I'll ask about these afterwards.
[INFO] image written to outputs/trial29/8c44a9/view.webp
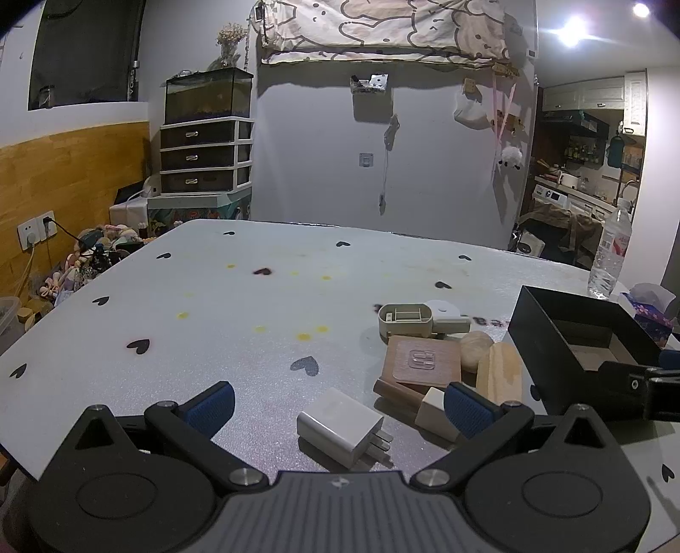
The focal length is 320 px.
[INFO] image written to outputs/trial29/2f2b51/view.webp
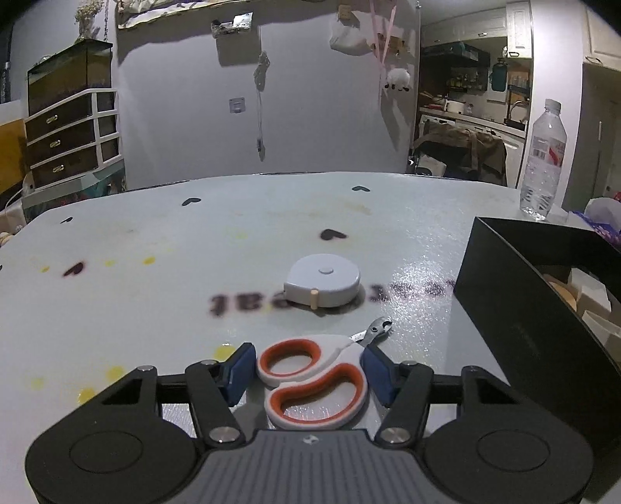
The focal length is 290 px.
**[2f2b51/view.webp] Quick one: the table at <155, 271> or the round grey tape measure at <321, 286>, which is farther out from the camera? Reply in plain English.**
Depth comparison of the round grey tape measure at <321, 286> and the table at <155, 271>: the farther is the table.

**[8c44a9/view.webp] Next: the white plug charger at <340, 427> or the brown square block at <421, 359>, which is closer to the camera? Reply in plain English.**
The white plug charger at <340, 427> and the brown square block at <421, 359> differ in depth, and the closer of them is the white plug charger.

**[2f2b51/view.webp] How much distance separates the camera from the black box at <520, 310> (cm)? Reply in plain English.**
The photo places the black box at <520, 310> at a depth of 13.9 cm.

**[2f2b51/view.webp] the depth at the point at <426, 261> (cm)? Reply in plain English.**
The point at <426, 261> sits 26.0 cm from the camera.

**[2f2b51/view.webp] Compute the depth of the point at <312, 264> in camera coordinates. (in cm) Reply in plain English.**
The photo places the point at <312, 264> at a depth of 22.0 cm.

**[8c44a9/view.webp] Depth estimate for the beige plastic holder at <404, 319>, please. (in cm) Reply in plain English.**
The estimated depth of the beige plastic holder at <404, 319> from the camera is 37.6 cm.

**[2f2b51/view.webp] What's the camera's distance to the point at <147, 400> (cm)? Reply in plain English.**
The point at <147, 400> sits 7.1 cm from the camera.

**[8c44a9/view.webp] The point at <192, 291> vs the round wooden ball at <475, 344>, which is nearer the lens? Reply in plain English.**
Comparing the point at <192, 291> with the round wooden ball at <475, 344>, the nearer to the camera is the round wooden ball at <475, 344>.

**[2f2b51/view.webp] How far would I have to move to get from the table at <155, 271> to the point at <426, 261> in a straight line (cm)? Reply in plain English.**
The straight-line distance between the table at <155, 271> and the point at <426, 261> is 25.4 cm.

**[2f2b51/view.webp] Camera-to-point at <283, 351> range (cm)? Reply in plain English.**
By my estimate, the point at <283, 351> is 15.6 cm from the camera.

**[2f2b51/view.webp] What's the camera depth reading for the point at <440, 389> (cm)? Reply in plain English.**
The photo places the point at <440, 389> at a depth of 9.0 cm.

